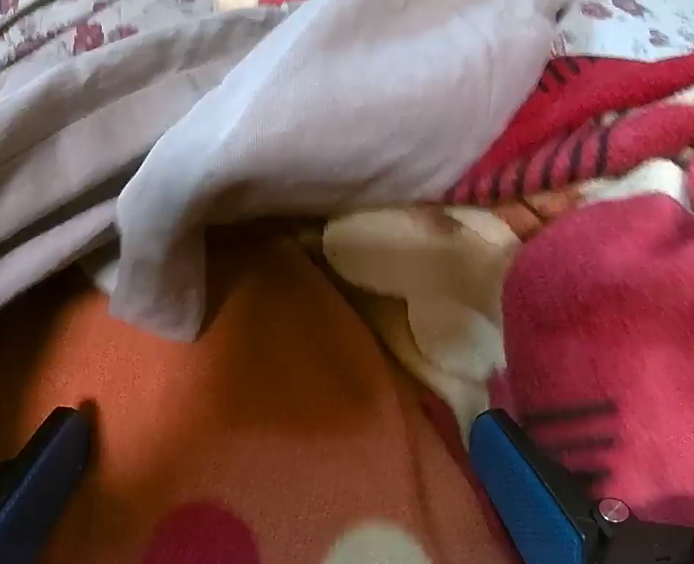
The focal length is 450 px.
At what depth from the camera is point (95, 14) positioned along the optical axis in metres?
0.186

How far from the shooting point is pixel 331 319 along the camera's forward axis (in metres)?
0.119

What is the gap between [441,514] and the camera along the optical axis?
0.097 metres

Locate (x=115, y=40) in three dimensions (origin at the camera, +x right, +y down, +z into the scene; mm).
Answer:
(-123, -137, 199)

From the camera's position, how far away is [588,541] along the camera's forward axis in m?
0.061

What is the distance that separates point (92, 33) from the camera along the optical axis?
19.2 centimetres

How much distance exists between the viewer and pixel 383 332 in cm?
12.4

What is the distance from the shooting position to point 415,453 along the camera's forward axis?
0.105 m

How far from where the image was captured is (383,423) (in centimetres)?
10.6

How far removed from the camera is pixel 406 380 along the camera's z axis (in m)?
0.118
